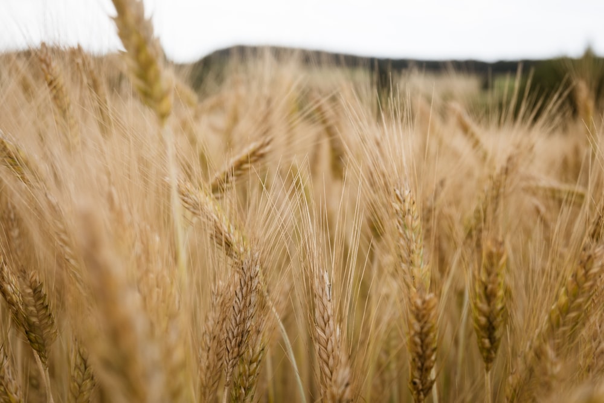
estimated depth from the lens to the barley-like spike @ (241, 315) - 20.4 centimetres
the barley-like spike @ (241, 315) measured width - 1.3 centimetres
